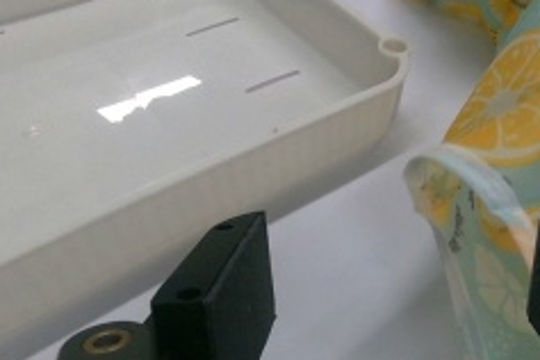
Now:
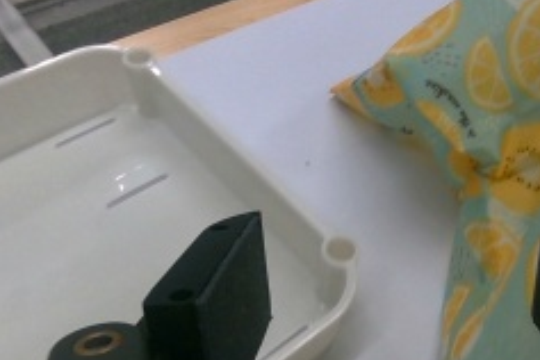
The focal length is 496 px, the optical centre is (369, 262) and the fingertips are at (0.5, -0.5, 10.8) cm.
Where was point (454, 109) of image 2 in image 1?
out of view
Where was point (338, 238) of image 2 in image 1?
[392, 39]
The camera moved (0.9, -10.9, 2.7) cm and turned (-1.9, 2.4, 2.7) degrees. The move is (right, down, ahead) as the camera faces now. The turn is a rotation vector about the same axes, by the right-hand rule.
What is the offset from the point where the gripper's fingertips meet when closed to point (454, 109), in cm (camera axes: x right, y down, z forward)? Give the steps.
In image 1: out of view, so can't triangulate
Estimated depth ≈ 22.9 cm
Right of the camera = (x − centre x) × depth / focal length = (454 − 369) × 22.9 / 496 = 3.9 cm
Down from the camera = (y − centre y) × depth / focal length = (109 − 262) × 22.9 / 496 = -7.1 cm
Offset = (right, down, depth) − fingertips = (3.9, -7.1, 22.9) − (0.5, -0.5, 10.8) = (3.4, -6.6, 12.1) cm
Between the fingers? no
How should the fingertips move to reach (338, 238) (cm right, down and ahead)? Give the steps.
In image 1: (392, 39)
Lens distortion: small
With the camera's turn undone = (392, 39) rotated by (1.9, -2.4, -2.7) degrees = (360, 19)
Parallax in y = 19 − 238 = -219 px
Pixels from centre = 19 − 262 = -243 px
Depth = (focal length × move down − pixels from centre × move ahead) / parallax = (496 × (-10.9) − (-243) × 2.7) / (-219) = (-5406.4 − (-656.1)) / (-219) = -4750.3 / (-219) = 21.7 cm
Right of the camera = (x − centre x) × depth / focal length = (338 − 369) × 21.7 / 496 = -1.4 cm
Down from the camera = (y − centre y) × depth / focal length = (238 − 262) × 21.7 / 496 = -1.0 cm
Offset = (right, down, depth) − fingertips = (-1.4, -1.0, 21.7) − (0.5, -0.5, 10.8) = (-1.9, -0.5, 10.9) cm
Between the fingers? no
